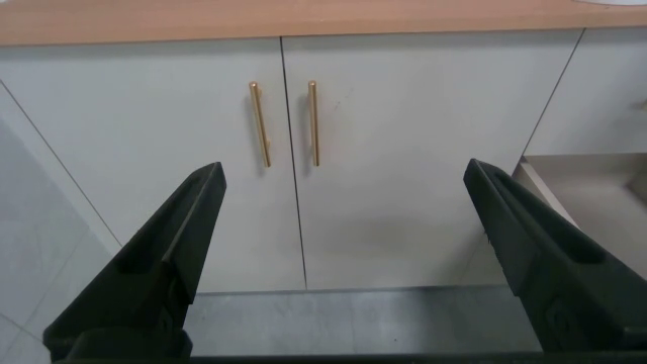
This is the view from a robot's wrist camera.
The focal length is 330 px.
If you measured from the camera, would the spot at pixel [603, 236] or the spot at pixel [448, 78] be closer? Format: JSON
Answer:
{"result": "spot at pixel [448, 78]"}
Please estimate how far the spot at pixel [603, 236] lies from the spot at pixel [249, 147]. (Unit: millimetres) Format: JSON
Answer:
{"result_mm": 707}
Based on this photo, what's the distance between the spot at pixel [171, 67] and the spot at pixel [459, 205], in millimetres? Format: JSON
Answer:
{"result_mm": 545}
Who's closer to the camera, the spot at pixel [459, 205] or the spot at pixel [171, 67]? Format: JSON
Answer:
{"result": "spot at pixel [171, 67]"}
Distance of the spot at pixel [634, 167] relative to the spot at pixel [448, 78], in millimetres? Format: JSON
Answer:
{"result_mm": 581}
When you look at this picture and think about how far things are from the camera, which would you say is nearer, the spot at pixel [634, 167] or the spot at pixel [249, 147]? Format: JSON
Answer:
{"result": "spot at pixel [249, 147]"}
